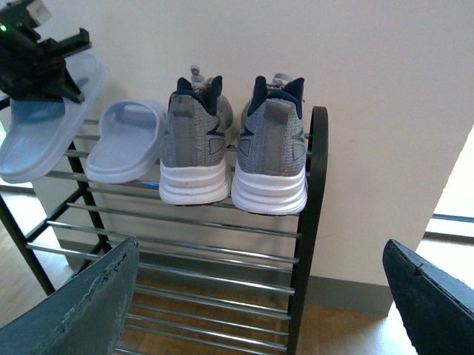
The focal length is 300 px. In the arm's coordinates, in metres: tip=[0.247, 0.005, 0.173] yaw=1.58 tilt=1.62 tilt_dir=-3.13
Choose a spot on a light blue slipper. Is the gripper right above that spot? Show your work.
Light blue slipper: pixel (37, 141)
Spot straight below the gripper: below the picture
Error right in the picture ~ -0.273 m
Error up in the picture ~ 0.286 m
Picture right, in the arm's axes = (cos(yaw), sin(yaw)) = (cos(1.58), sin(1.58)) = (-0.009, 1.000)
Picture up, in the arm's axes = (-sin(yaw), cos(yaw)) = (-1.000, -0.009)
Move = error right * picture right + error up * picture up = -0.273 * (-0.009, 1.000) + 0.286 * (-1.000, -0.009) = (-0.284, -0.276) m
Goal = tip + move = (0.247, 0.005) + (-0.284, -0.276) = (-0.037, -0.271) m
Length of the move = sqrt((-0.284)**2 + (-0.276)**2) = 0.396 m
Lined up (within 0.02 m)? 0.396 >= 0.02, so no
